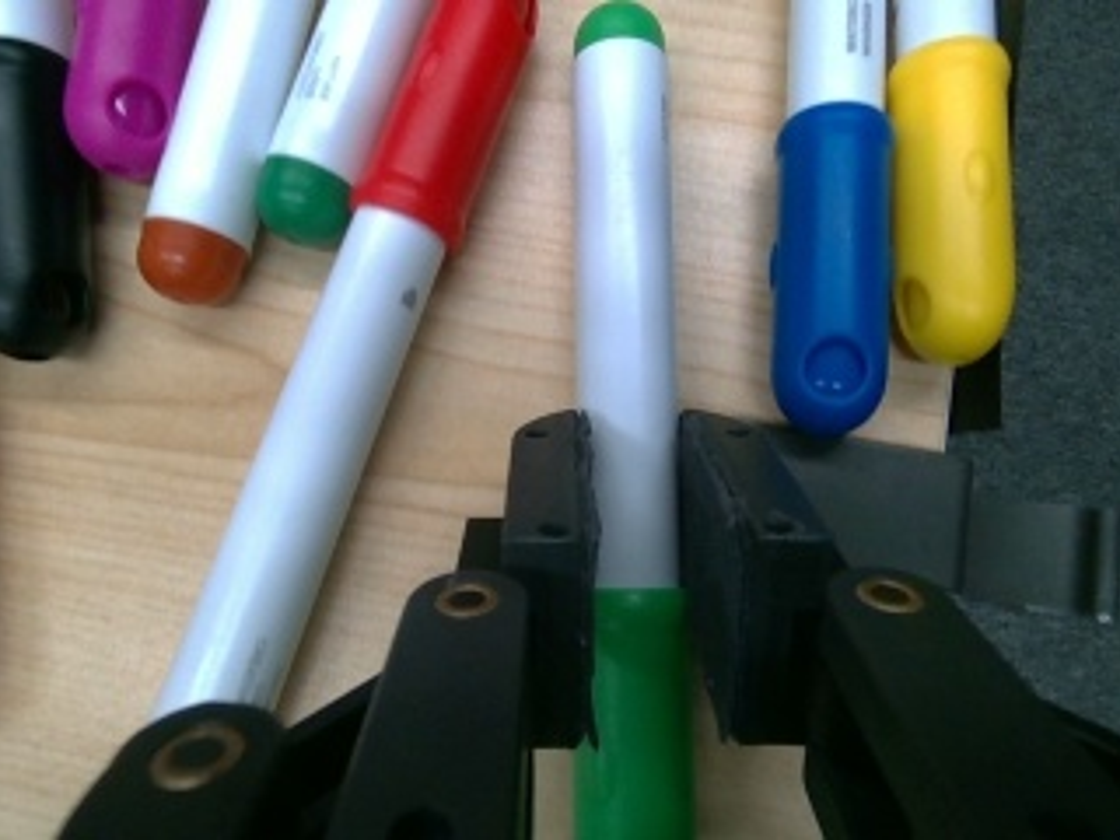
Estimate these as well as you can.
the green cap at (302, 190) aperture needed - 1.3 cm
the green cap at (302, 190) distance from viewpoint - 10.8 cm
